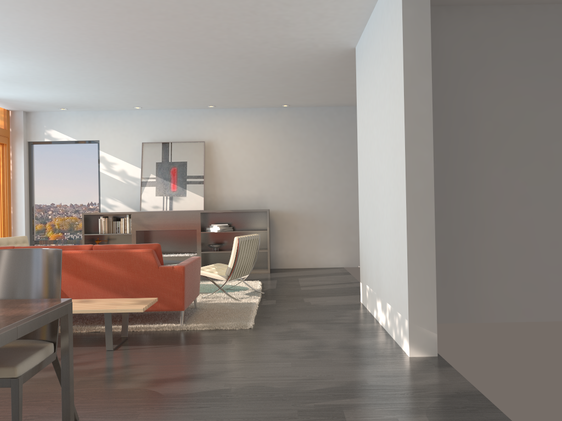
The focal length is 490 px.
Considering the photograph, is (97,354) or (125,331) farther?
(125,331)

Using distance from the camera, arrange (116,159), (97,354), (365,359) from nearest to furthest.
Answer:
1. (365,359)
2. (97,354)
3. (116,159)

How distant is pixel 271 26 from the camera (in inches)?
207

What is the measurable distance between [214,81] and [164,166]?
8.03ft

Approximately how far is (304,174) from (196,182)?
2098 millimetres

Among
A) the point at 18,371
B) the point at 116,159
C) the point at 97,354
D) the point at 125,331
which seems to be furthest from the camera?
the point at 116,159

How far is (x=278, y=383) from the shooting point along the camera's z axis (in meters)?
3.23

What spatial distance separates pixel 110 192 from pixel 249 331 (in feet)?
19.4

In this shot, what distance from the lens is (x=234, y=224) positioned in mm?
9342

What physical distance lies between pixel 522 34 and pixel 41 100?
24.7 ft

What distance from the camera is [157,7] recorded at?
4.73 meters

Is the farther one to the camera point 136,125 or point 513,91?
point 136,125

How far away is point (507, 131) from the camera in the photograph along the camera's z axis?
4.82 metres

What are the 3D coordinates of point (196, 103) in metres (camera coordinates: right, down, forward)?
(-1.56, -1.90, 9.03)

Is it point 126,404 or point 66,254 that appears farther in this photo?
point 66,254

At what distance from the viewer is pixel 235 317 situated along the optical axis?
5.12 meters

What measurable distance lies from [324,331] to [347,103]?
567 centimetres

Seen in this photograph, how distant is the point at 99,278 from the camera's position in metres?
4.68

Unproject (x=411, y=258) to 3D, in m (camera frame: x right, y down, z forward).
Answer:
(1.01, 0.40, 3.77)

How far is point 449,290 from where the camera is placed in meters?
4.81

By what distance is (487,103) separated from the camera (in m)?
4.82

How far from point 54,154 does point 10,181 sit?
0.94 m

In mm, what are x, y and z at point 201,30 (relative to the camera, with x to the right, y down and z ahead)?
(-881, -1935, 5367)
